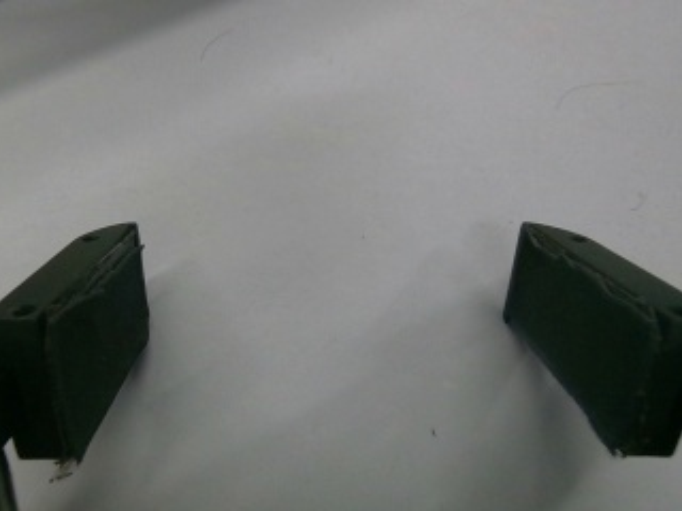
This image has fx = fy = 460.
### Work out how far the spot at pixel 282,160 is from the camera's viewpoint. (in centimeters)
12.4 cm

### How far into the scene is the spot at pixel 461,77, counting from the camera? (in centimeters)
14.3 cm

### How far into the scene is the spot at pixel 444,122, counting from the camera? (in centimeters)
13.4 cm

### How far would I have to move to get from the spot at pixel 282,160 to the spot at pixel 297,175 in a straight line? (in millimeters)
6 mm

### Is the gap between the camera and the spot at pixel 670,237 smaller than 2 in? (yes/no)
no

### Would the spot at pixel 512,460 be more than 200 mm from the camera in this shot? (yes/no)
no

